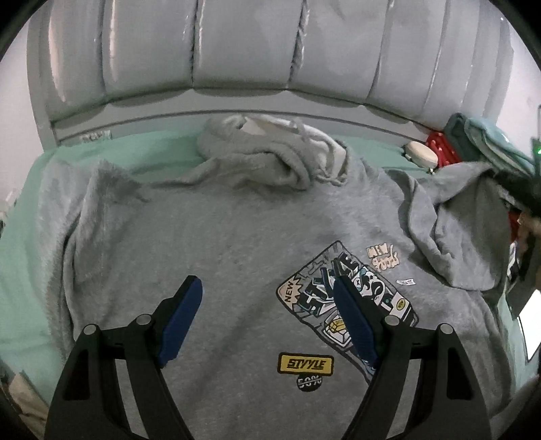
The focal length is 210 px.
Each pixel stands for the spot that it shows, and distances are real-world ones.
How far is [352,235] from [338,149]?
0.132m

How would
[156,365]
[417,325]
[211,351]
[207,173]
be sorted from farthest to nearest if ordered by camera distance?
[207,173] → [417,325] → [211,351] → [156,365]

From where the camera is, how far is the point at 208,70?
0.868 ft

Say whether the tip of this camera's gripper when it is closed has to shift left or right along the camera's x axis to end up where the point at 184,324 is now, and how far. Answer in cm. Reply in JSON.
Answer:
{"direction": "left", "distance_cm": 3.8}

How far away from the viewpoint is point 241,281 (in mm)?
188

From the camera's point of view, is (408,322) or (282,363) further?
(408,322)

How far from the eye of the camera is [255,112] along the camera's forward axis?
1.157ft

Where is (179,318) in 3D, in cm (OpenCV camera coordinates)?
(-3.9, 4.2, 7.7)

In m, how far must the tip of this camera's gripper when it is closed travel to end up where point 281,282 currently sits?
0.068

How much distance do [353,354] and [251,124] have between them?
0.339 metres

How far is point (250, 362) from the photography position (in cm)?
13.9

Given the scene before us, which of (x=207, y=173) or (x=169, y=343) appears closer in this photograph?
(x=169, y=343)

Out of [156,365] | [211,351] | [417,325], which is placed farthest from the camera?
[417,325]

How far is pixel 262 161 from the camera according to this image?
240mm

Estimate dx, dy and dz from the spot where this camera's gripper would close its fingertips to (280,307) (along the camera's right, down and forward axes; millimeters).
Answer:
(11, 43, 46)

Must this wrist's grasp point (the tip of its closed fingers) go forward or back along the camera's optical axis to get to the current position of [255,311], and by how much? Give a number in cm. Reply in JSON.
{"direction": "forward", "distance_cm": 4.0}

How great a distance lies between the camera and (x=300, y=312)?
17.5 centimetres

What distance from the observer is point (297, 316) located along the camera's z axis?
173 millimetres

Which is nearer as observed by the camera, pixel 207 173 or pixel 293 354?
pixel 293 354

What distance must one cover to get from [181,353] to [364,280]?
0.195m

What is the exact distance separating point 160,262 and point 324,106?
394 millimetres

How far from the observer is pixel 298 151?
24.9cm

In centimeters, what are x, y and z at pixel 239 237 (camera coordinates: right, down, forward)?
(-3.0, 1.6, 22.0)

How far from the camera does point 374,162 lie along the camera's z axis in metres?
0.370

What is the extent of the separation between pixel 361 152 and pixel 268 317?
373mm

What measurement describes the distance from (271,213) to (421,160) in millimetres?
448

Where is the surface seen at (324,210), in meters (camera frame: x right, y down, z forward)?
(0.073, -0.016, 0.263)
